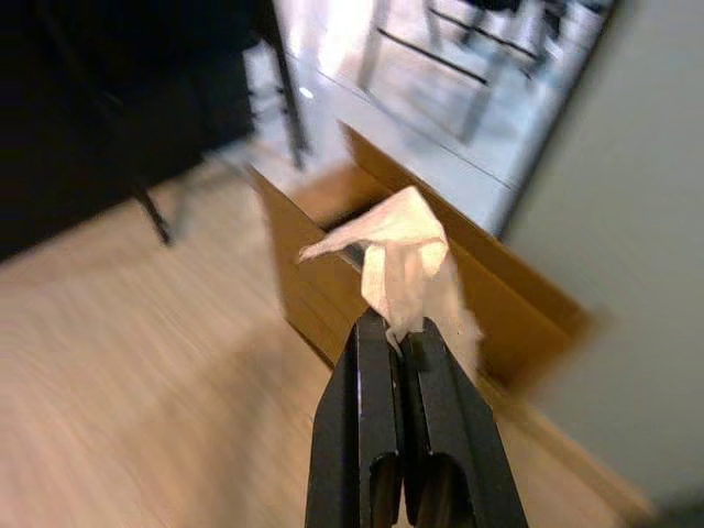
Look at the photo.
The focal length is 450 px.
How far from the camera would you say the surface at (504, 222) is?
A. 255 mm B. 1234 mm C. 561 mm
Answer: C.
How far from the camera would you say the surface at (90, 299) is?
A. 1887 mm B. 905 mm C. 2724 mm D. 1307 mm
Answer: B.
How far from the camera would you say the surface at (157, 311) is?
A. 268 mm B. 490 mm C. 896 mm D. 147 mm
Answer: C.
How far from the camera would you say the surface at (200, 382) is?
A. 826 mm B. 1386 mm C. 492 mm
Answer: A.
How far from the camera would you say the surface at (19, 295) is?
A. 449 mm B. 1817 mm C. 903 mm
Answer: C.
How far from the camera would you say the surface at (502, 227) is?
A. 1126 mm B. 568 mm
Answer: B.
